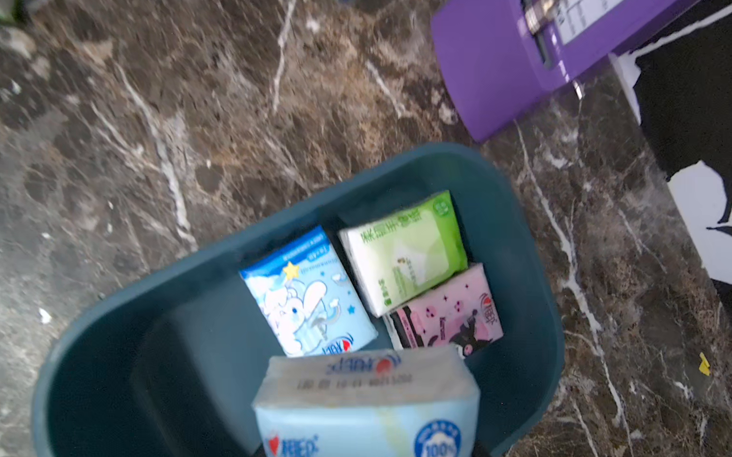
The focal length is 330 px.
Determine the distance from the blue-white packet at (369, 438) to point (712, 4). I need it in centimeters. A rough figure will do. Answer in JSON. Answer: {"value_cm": 38}
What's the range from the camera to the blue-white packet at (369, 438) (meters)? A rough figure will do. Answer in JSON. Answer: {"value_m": 0.06}
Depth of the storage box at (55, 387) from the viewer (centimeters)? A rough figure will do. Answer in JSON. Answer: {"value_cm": 13}
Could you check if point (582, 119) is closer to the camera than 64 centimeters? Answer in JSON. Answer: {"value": true}
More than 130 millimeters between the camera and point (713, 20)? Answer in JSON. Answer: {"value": true}
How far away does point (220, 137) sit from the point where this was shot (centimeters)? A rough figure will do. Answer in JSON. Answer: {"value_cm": 21}
